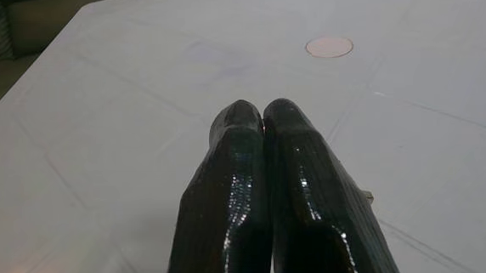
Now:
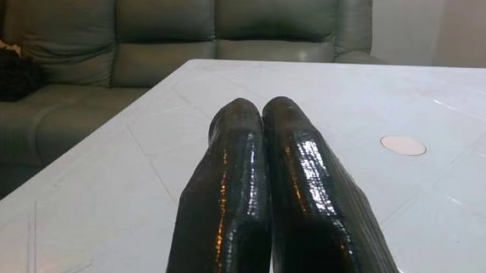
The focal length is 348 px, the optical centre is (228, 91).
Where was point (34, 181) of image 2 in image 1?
out of view
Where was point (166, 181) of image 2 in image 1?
[66, 175]
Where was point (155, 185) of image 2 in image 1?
[52, 185]
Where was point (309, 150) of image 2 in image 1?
on the gripper
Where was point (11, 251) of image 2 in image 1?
out of view
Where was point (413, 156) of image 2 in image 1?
[341, 56]
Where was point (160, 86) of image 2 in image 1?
[50, 49]
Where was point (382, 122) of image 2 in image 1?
[304, 25]
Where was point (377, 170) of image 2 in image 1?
[307, 85]
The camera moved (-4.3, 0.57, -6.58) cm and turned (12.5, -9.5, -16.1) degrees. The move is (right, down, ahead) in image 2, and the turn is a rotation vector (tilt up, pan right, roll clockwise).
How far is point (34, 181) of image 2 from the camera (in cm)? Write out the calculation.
Same point in image 1: out of view, so can't triangulate
Depth ≈ 34.1 cm
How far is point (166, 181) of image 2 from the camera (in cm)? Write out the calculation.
Same point in image 1: (66, 175)
Lens distortion: small
With the camera's turn undone = (66, 175) rotated by (-12.5, 9.5, 16.1) degrees = (97, 210)
Disparity in x = 97 - 166 = -69 px
Pixels from centre = 97 - 228 = -131 px
Depth = (focal length * move right - pixels from centre * move ahead) / disparity = (348 * (-4.3) - (-131) * (-6.58)) / (-69) = (-1496.4 - 861.98) / (-69) = -2358.38 / (-69) = 34.2 cm
